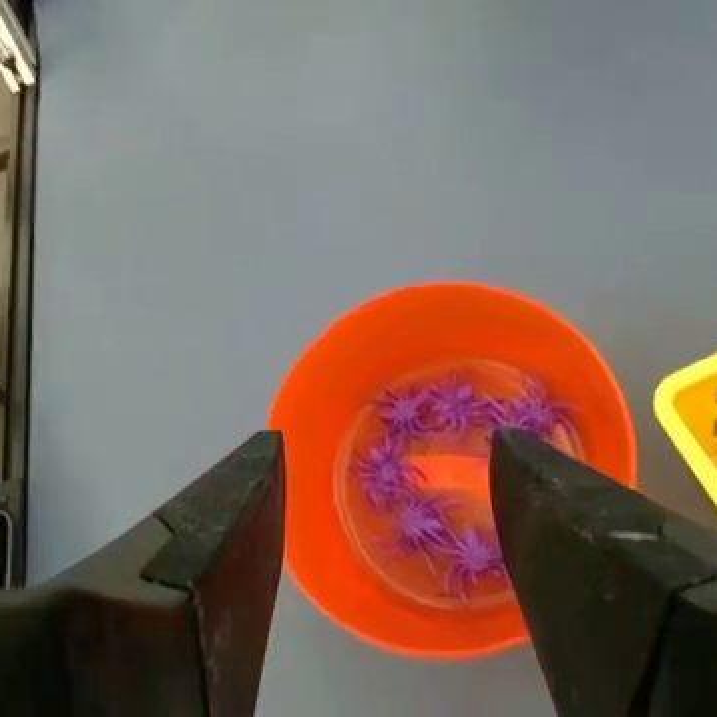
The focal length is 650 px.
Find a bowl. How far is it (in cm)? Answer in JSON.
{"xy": [313, 431], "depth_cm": 24.4}
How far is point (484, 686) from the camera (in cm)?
21.3
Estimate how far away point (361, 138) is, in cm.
31.6
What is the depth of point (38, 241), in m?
0.383
